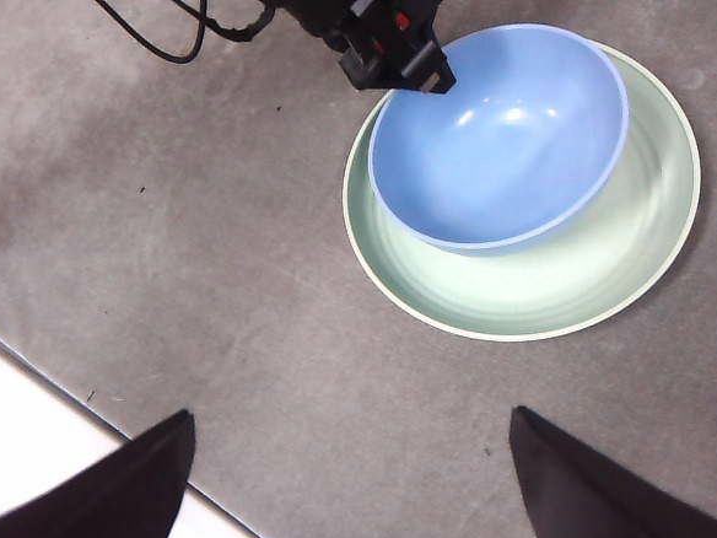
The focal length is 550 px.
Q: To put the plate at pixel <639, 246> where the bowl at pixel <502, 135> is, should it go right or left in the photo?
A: left
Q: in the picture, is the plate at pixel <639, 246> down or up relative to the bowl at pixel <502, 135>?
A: down
